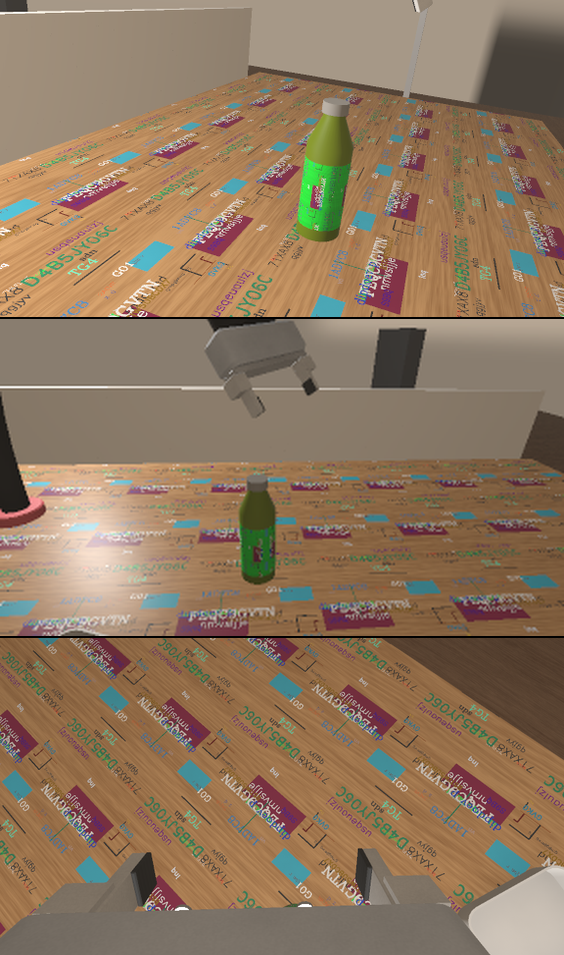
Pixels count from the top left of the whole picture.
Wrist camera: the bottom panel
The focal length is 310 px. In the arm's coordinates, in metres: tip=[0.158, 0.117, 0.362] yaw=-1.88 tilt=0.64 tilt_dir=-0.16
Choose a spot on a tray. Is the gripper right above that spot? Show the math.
Tray: pixel (539, 928)
Going straight down, the gripper lands at: (295, 883)
Gap right in the image ≈ 0.290 m
Gap up in the image ≈ -0.062 m
Image right, in the arm's axes = (cos(yaw), sin(yaw)) = (cos(-1.88), sin(-1.88)) = (-0.304, -0.953)
Image up, in the arm's axes = (-sin(yaw), cos(yaw)) = (0.953, -0.304)
Move = gap right × image right + gap up × image up = 0.290 × (-0.304, -0.953) + (-0.062) × (0.953, -0.304) = (-0.147, -0.258) m
Target = tip + move = (0.158, 0.117) + (-0.147, -0.258) = (0.011, -0.141) m
Length of the move = √((-0.147)² + (-0.258)²) = 0.297 m
Lined up (within 0.02 m)? 0.297 ≥ 0.02, so no
